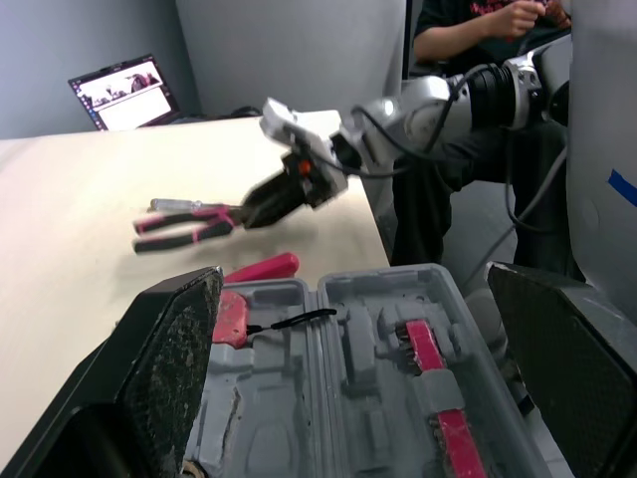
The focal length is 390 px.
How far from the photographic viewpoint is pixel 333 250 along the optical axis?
40.9 cm

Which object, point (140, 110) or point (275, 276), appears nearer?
point (275, 276)

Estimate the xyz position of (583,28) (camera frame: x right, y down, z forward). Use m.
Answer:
(0.144, -0.116, 0.213)

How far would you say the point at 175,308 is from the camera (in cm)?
7.3

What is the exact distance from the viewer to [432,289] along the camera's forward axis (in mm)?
343

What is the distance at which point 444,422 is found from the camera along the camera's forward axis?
9.47 inches

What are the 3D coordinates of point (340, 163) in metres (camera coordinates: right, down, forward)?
(0.020, -0.074, 0.378)

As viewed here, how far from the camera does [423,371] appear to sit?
0.881 ft

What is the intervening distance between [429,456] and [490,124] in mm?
279

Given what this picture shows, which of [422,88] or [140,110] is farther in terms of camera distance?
[140,110]

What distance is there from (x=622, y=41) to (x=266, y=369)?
0.927 ft

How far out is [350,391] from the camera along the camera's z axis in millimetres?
267

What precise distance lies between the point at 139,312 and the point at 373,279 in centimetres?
29.2

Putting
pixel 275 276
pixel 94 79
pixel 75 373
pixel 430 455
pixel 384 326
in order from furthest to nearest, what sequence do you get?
pixel 94 79
pixel 275 276
pixel 384 326
pixel 430 455
pixel 75 373

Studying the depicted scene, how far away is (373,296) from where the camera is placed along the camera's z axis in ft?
1.11

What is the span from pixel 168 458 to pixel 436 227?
3.120 ft

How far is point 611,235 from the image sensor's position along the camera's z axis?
208 mm

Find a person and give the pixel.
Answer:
[498,20]
